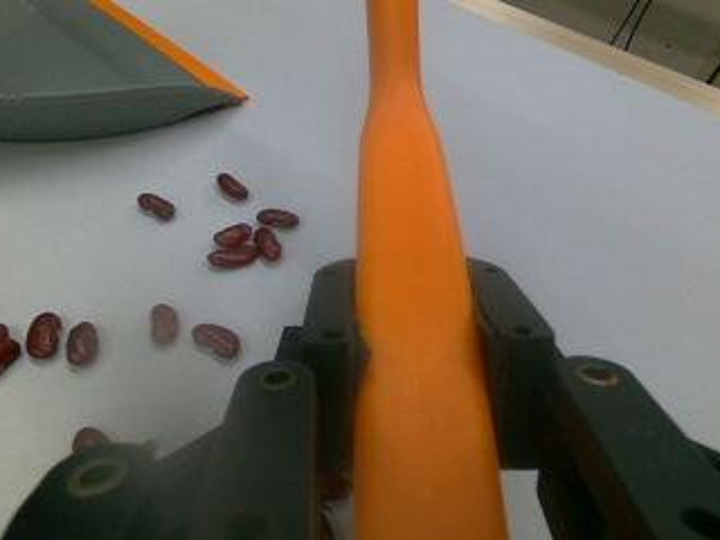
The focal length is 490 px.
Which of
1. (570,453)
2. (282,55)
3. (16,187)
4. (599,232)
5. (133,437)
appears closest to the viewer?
(570,453)

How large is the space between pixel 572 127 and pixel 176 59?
0.712ft

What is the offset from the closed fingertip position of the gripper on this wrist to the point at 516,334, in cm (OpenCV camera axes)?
(1.5, 0.2, -3.7)

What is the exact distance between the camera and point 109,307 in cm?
15.8

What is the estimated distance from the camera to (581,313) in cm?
18.0

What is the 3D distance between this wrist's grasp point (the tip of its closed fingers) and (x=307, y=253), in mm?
79

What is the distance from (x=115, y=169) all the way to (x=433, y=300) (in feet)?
0.557

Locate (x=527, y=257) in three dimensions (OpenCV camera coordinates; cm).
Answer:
(6.7, -0.5, 19.6)

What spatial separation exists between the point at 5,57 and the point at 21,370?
0.610ft

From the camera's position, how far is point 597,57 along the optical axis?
0.378m

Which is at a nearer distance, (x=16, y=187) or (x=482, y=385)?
(x=482, y=385)

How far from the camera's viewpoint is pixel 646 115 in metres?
0.286

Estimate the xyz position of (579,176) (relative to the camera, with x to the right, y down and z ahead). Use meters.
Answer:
(0.107, -0.046, 0.237)

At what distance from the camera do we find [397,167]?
9.7 cm

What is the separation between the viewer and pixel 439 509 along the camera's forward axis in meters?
0.064

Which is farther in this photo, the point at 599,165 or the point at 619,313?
the point at 599,165

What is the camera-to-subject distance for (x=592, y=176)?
9.43 inches

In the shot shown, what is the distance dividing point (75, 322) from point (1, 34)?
0.651 feet

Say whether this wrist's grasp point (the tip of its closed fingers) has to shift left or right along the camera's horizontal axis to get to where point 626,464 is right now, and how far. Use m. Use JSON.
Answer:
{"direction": "right", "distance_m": 0.020}

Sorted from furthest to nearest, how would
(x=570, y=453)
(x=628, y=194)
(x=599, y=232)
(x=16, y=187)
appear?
(x=628, y=194)
(x=599, y=232)
(x=16, y=187)
(x=570, y=453)

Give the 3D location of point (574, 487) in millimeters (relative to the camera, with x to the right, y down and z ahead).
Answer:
(28, 29, 64)

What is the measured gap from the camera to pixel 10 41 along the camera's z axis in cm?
25.1

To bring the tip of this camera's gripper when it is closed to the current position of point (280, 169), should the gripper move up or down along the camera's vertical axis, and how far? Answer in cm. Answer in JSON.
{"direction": "up", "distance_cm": 5.2}

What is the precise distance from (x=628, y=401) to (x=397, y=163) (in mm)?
58

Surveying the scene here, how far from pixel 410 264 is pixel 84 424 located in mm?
106

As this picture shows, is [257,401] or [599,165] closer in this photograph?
[257,401]

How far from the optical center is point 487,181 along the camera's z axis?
0.743ft
